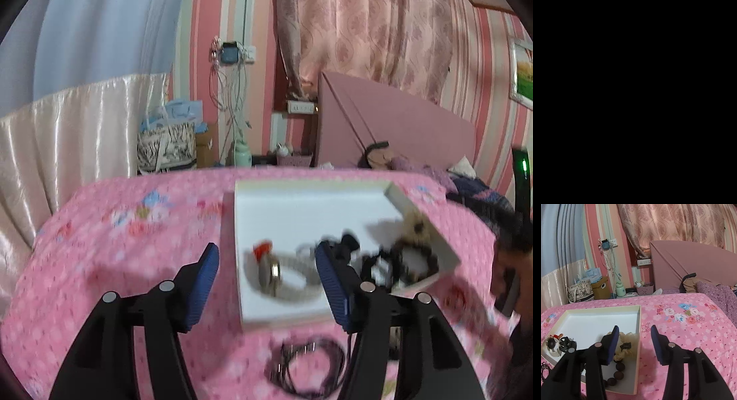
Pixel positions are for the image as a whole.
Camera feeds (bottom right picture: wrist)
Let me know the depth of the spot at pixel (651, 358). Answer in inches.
6.6 in
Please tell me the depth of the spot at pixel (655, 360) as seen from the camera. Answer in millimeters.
162 mm
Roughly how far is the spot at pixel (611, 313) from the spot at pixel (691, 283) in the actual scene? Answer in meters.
0.831 m
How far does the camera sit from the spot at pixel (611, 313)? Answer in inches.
12.0 in
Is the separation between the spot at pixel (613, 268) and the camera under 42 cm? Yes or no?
no
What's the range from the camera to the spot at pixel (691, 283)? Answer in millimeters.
815 mm
